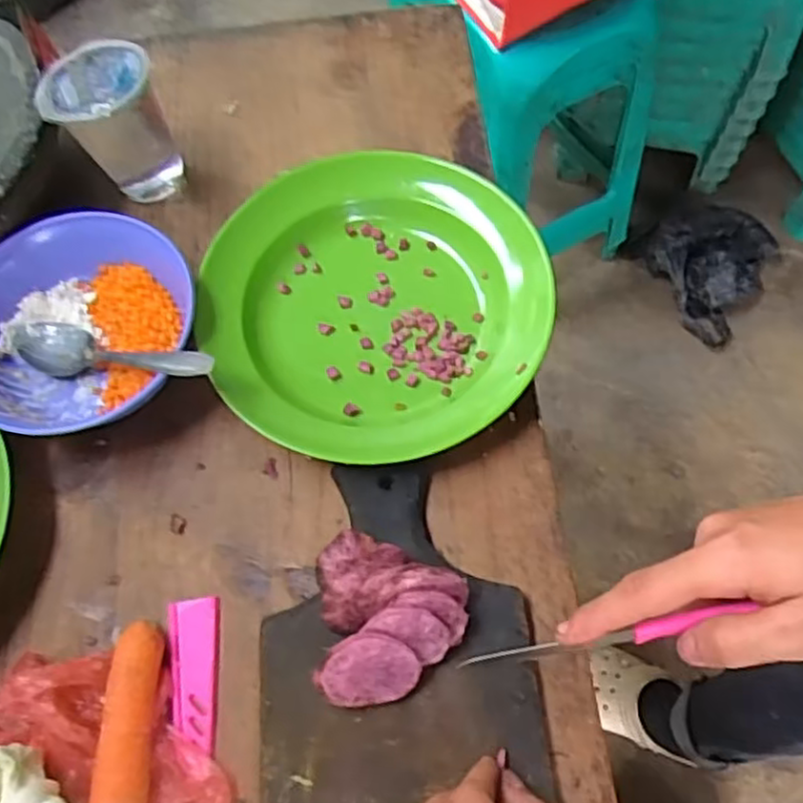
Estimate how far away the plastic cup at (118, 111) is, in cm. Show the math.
Edge pixels: (87, 42), (141, 202)
Real size parallel to the image plane ≈ 11.4 cm
Size in pixels = sqrt((141 - 87)^2 + (202 - 42)^2) = 169 px
Focal length ≈ 740 px
Distance = focal length * real size / size in pixels = 740 * 11.4 / 169 = 49.9 cm
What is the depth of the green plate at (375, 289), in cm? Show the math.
Edge pixels: (194, 312), (556, 312)
Real size parallel to the image plane ≈ 22.4 cm
Size in pixels = 556 - 194 = 362 px
Distance = focal length * real size / size in pixels = 740 * 22.4 / 362 = 45.8 cm
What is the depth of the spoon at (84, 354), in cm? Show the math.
Edge pixels: (20, 357), (212, 357)
Real size parallel to the image plane ≈ 11.6 cm
Size in pixels = 212 - 20 = 192 px
Distance = focal length * real size / size in pixels = 740 * 11.6 / 192 = 44.7 cm
